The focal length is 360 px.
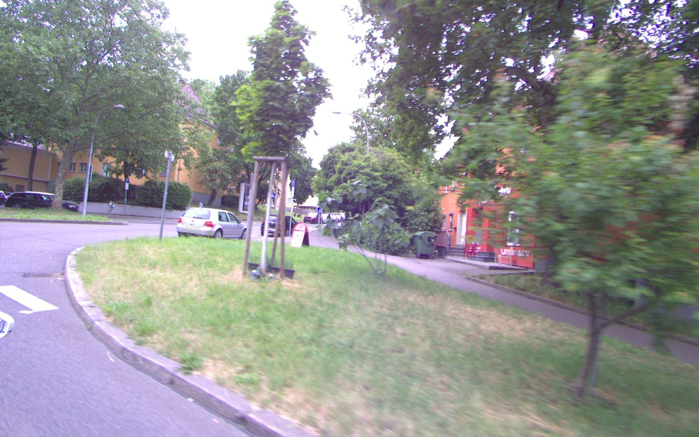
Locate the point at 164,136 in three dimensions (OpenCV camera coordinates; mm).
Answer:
(-12893, -6102, 24787)

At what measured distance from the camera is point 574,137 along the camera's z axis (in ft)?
8.46

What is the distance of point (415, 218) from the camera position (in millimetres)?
20849

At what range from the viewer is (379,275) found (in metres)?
8.87

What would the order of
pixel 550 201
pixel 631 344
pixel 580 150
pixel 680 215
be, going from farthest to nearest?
pixel 631 344 > pixel 550 201 > pixel 680 215 > pixel 580 150

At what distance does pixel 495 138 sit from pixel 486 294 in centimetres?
767

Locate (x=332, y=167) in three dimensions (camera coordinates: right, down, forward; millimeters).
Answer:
(-1319, -4125, 25413)

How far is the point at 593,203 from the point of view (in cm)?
243

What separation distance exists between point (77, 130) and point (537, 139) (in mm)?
30643

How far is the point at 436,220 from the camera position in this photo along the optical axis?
67.8 feet

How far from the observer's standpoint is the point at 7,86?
21.3 metres

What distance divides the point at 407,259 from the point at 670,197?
606 inches

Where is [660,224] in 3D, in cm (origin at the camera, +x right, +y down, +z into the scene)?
(248, -3, 288)

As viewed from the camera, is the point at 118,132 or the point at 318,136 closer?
the point at 318,136

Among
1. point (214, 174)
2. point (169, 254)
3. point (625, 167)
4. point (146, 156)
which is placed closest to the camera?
point (625, 167)

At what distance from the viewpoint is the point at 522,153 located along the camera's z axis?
3.27 metres

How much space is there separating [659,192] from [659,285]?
67cm

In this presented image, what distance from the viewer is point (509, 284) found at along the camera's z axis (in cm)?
1086

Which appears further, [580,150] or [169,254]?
[169,254]

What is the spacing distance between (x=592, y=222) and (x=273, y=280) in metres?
5.40

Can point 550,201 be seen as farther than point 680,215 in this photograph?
Yes

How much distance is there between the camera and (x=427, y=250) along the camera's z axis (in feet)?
63.7

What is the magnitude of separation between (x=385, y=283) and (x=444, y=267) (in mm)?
7848
